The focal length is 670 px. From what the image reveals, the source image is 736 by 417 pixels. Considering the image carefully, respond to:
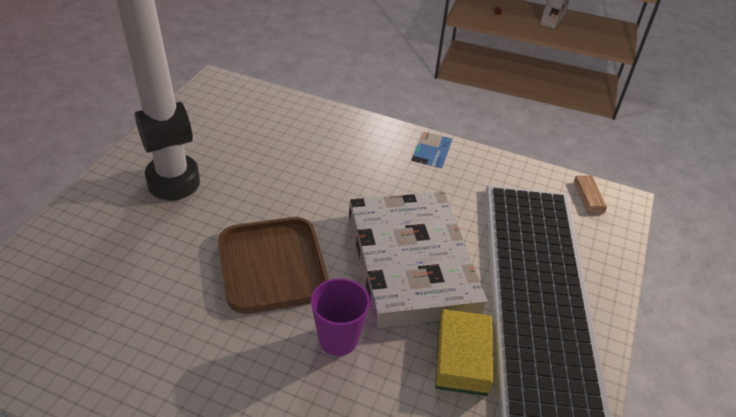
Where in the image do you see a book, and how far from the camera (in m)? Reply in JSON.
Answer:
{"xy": [413, 259], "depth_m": 0.920}

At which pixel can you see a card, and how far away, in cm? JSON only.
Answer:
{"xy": [431, 149], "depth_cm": 115.2}

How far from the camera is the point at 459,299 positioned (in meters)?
0.874

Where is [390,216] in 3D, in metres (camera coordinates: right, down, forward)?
(0.032, 0.012, 0.977)

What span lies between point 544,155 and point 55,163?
1721 mm

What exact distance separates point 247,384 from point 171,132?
0.374m

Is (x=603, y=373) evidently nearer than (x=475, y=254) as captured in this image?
Yes

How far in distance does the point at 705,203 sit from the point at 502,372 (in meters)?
1.832

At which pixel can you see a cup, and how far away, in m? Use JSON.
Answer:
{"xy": [339, 308], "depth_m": 0.856}

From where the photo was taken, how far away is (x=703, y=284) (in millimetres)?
2061

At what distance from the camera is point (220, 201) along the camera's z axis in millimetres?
1028

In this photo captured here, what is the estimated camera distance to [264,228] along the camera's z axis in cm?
98.8

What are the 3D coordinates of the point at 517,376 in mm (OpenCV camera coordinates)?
(181, 203, 815)

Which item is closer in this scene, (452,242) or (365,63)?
(452,242)

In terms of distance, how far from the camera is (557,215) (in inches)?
40.50

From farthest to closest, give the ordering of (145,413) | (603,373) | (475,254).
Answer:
(475,254), (603,373), (145,413)

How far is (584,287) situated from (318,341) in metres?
0.374

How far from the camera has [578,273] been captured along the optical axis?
0.948 metres

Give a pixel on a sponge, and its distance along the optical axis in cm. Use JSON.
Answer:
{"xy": [464, 353], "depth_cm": 81.6}

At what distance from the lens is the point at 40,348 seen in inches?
32.32

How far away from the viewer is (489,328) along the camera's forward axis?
84.5 cm
